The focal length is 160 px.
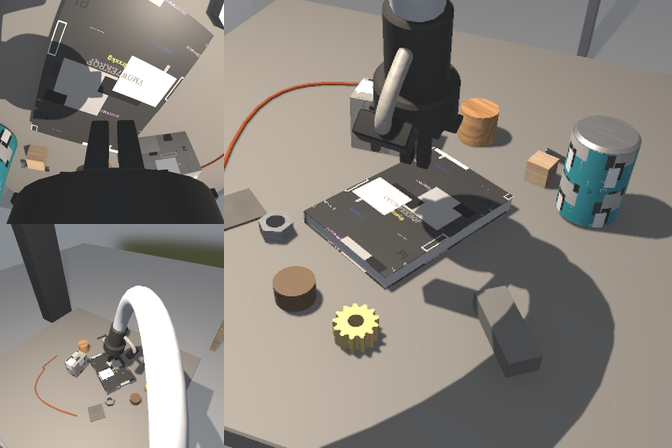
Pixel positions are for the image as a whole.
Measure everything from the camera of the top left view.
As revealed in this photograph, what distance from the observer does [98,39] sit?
0.131 m

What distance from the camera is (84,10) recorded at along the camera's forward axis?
0.113 m

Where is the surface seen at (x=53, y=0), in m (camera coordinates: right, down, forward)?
(-0.053, -0.102, 0.118)

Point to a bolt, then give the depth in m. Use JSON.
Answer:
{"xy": [25, 164], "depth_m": 0.268}

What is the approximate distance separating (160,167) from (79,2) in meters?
0.206

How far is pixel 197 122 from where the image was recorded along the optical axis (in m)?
0.233

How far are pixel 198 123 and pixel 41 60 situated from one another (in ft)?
0.778

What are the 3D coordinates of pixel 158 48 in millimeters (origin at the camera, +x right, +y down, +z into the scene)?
(42, -58, 139)

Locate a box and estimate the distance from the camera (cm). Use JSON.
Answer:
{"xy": [170, 154], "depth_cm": 21.6}

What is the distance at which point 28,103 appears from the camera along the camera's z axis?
0.192 metres

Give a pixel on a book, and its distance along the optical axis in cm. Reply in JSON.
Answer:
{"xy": [114, 61], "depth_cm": 14.6}

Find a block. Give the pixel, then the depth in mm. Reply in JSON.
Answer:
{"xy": [37, 157], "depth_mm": 229}

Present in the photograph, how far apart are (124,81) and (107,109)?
4.0 cm

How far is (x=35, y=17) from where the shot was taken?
0.126 m

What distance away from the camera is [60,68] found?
0.146 meters

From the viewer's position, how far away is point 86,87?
0.532 feet

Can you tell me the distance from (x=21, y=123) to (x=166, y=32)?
216 millimetres

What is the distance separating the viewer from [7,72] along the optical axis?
0.160 m
